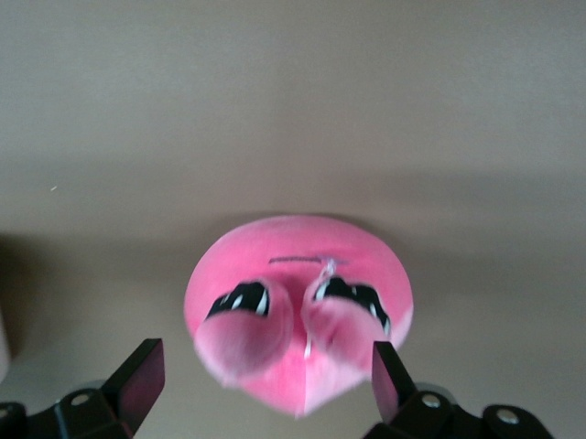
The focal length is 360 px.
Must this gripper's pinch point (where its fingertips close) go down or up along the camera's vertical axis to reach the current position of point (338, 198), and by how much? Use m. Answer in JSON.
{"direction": "up", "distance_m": 0.080}

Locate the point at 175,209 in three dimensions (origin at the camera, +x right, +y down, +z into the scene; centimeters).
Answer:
(-11.7, -1.1, 34.6)

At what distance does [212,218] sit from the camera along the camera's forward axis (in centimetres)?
34.6

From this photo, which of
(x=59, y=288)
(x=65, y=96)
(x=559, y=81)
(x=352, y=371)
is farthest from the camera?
(x=59, y=288)

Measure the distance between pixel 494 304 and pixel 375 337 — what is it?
19.3 centimetres

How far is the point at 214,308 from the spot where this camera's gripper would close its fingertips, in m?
0.076

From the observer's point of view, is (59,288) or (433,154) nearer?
(433,154)

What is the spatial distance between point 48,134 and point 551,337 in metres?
0.535

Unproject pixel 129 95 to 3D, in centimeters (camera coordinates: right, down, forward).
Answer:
(-15.0, -11.4, 31.8)

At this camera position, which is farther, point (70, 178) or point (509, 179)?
point (70, 178)

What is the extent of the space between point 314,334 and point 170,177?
204 millimetres

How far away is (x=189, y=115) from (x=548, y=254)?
1.180 feet

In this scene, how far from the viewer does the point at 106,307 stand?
0.382 metres

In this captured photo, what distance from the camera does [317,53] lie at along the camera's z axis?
0.299m

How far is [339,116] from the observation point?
0.312 m

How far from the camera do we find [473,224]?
0.331 metres

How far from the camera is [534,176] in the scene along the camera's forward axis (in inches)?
12.41

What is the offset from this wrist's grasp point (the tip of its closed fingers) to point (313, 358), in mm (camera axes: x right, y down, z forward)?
(23, 35, 78)

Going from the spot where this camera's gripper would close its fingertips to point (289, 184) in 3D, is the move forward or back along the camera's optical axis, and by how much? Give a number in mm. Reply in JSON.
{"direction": "forward", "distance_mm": 168}

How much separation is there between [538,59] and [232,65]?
25.6cm

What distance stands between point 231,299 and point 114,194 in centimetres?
19.3

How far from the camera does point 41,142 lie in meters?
0.335

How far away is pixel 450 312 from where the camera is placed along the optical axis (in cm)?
35.7

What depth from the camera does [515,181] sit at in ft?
1.041

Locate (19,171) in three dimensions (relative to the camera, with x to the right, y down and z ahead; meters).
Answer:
(-0.271, -0.049, 0.345)

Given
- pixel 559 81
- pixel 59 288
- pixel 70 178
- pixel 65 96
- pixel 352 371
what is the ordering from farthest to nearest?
pixel 59 288, pixel 70 178, pixel 65 96, pixel 559 81, pixel 352 371
